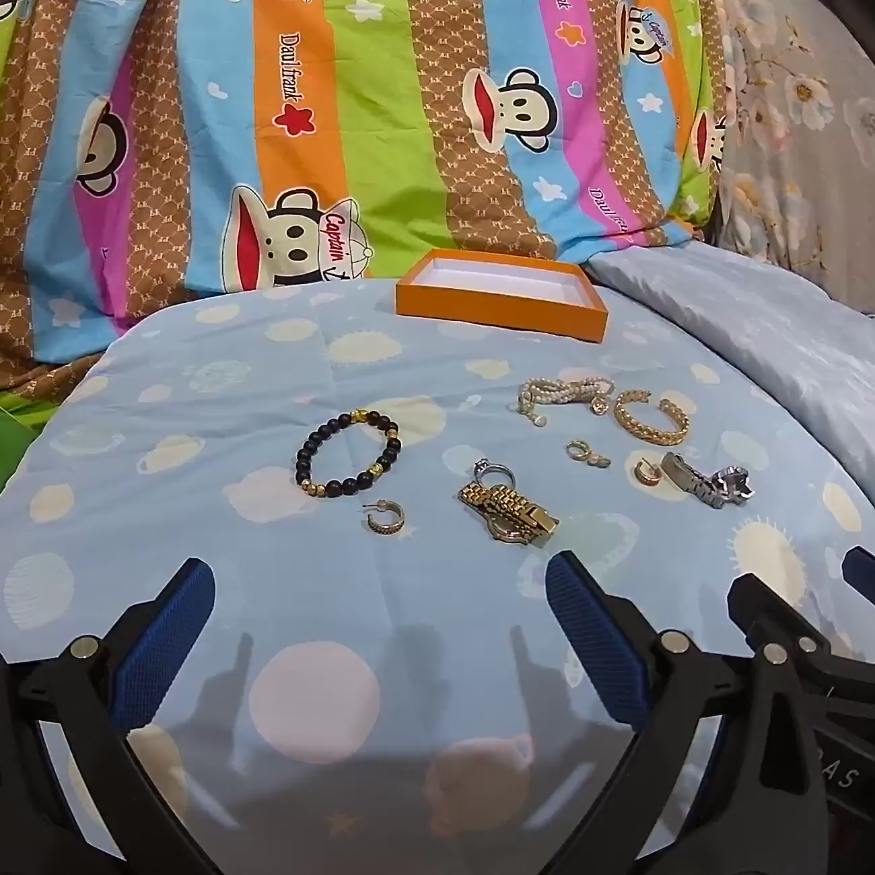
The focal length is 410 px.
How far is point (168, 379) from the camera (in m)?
0.312
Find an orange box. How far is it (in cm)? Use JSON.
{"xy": [502, 317], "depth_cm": 36.6}
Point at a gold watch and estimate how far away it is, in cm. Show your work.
Location: (509, 515)
Edges: (491, 535), (518, 493)
Apparent size = √((518 - 491)² + (535 - 493)²) = 50 px
True size ≈ 2.3 cm
Distance = focal length × true size / apparent size = 410 × 2.3 / 50 = 18.9 cm
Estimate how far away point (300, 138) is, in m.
0.499
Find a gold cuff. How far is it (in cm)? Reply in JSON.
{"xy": [650, 419], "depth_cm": 24.8}
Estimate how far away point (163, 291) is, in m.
0.515
